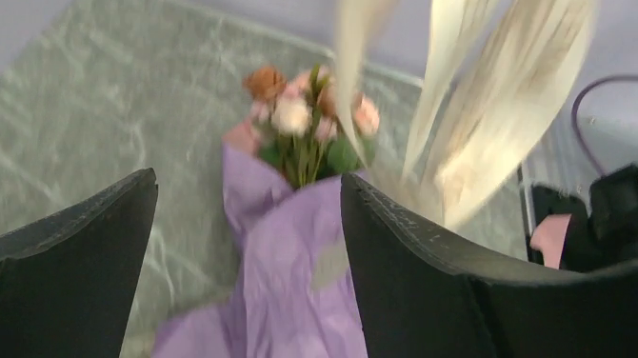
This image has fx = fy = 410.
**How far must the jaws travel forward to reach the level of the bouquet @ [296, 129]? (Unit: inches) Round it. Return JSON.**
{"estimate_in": 8}

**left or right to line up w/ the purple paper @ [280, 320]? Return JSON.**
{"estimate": "right"}

